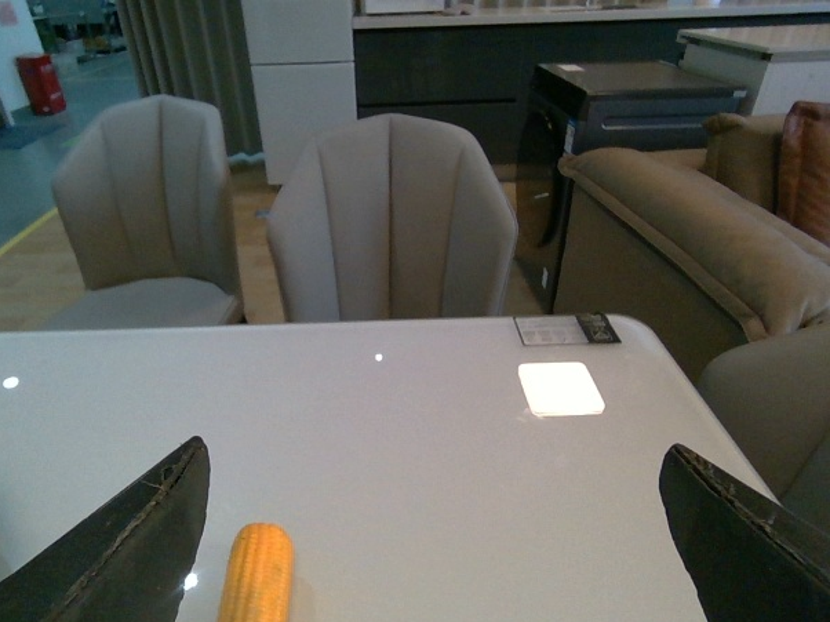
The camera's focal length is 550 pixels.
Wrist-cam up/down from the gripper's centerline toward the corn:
down
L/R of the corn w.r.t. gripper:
left
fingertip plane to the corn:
148 millimeters
